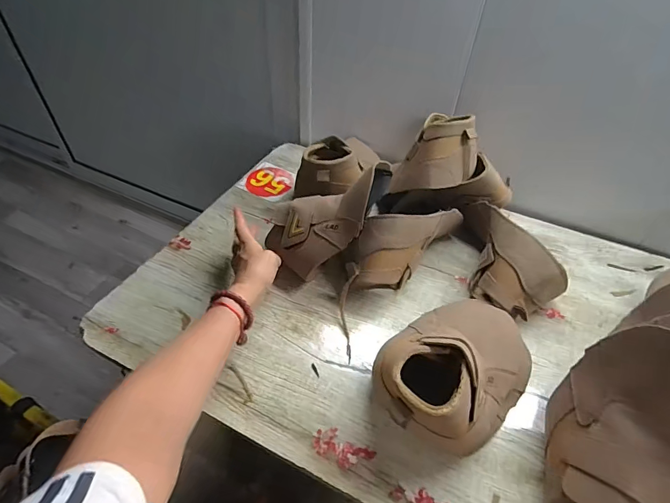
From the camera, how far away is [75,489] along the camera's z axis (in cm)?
22.1

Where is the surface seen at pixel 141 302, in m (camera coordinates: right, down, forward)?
(-0.296, 0.077, 0.581)

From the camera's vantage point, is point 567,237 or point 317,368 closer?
point 317,368

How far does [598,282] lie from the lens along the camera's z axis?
677mm

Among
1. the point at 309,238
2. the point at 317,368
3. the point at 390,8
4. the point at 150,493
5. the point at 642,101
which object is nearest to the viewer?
the point at 150,493

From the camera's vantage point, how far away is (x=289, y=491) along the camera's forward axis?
2.455ft

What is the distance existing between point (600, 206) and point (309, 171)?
0.57 metres

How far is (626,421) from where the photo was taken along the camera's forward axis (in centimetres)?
37.0

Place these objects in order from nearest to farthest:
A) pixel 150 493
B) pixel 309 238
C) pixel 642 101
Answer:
pixel 150 493
pixel 309 238
pixel 642 101

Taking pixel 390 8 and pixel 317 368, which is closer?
pixel 317 368

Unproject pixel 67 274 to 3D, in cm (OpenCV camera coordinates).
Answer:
(-101.9, 8.7, 145.0)

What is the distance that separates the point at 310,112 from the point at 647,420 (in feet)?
2.54

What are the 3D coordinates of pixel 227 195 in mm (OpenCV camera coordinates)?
(-219, -113, 777)

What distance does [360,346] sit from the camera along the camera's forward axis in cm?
54.8

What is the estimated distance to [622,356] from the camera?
38.8cm

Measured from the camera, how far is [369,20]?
29.77 inches

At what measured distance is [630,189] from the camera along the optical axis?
0.71m

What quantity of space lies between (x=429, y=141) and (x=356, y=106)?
0.866ft

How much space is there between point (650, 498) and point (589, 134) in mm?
608

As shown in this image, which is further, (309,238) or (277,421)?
(309,238)

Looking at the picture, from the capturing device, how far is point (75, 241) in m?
1.53

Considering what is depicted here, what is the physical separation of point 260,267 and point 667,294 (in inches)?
19.07

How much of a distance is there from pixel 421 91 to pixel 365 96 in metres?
0.12
